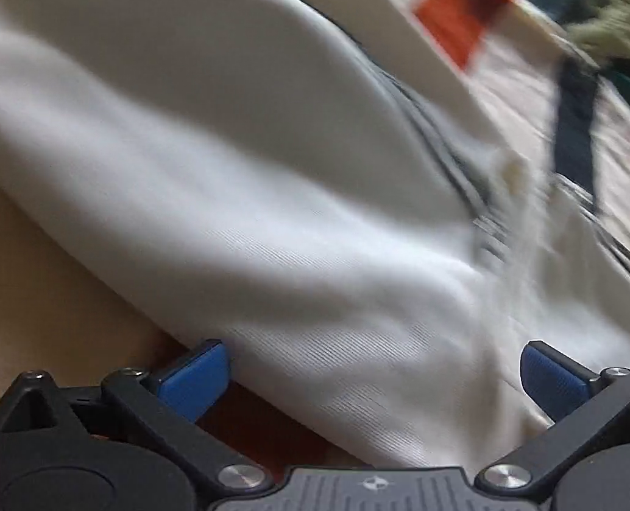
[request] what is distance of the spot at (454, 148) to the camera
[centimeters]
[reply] 28.9 centimeters, roughly.
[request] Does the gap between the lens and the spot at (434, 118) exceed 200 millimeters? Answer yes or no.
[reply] Yes.
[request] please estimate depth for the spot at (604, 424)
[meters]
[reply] Its depth is about 0.069 meters.
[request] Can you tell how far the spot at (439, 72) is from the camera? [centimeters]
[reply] 29.0 centimeters or so.
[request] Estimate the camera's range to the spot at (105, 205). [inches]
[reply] Roughly 6.0 inches from the viewpoint.
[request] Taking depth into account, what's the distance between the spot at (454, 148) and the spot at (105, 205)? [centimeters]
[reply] Just about 22.6 centimeters.
